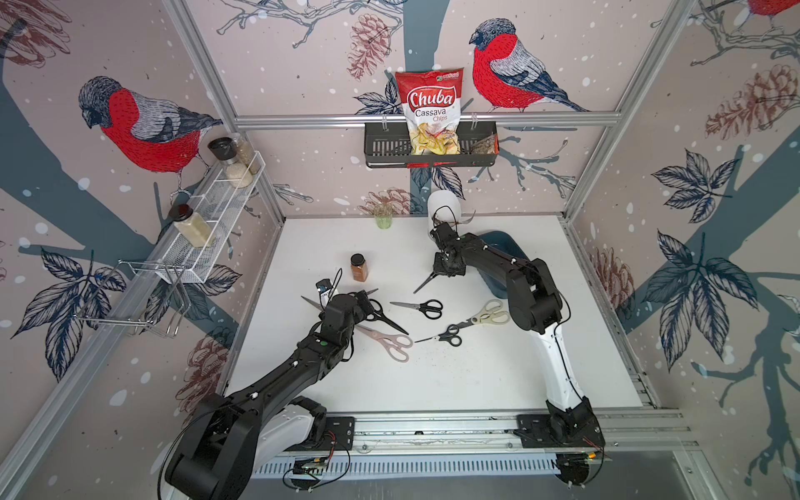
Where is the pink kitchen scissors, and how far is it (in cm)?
(394, 345), 89.4 cm
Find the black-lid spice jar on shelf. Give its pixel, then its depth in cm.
(238, 175), 84.1 cm
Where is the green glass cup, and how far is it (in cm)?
(384, 218), 112.9 cm
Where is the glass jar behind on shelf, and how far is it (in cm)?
(253, 163), 88.2 cm
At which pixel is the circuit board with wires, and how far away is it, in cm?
(334, 465), 71.1 cm
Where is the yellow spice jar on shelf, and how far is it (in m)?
(194, 228), 0.677 m
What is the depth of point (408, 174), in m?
1.146
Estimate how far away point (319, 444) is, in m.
0.721
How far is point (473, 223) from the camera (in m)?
1.019
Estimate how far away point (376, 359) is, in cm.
87.3
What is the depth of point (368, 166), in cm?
92.5
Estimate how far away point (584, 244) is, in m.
1.180
